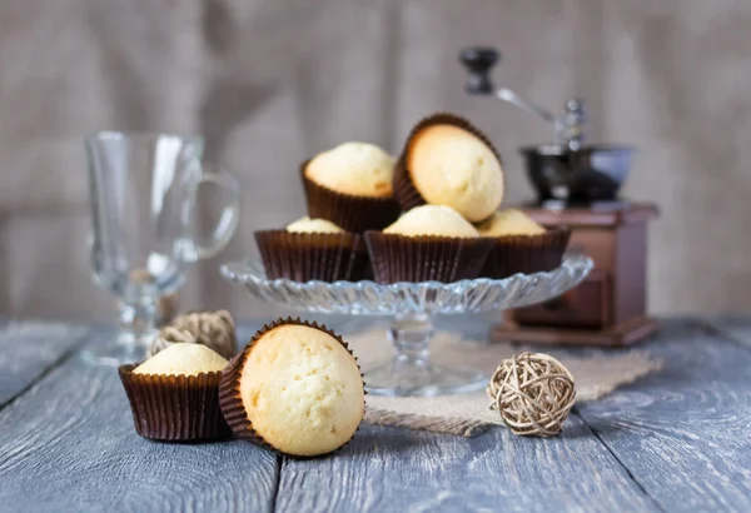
To grasp the glass mug, the gripper must open about 0.088 meters.
The 3D distance between the glass cake stand @ (413,314) and the brown paper cupcake liner @ (237,374) comes to 0.182 meters.
For the glass cake stand versus the glass mug, the larger object is the glass cake stand.
The overall length of the manual coffee grinder works out to 0.210 meters.
